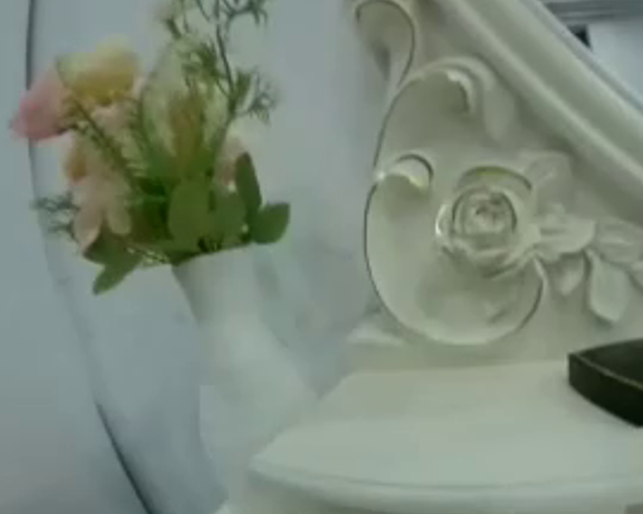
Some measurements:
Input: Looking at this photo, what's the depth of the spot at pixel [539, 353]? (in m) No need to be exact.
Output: 0.20
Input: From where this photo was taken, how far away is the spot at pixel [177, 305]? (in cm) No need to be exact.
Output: 42
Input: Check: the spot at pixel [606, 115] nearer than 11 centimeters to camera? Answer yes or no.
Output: No.
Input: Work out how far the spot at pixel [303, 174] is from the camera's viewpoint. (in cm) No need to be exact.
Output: 32
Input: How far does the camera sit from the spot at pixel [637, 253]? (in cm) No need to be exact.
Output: 17
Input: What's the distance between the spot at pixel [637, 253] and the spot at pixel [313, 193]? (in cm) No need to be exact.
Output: 24
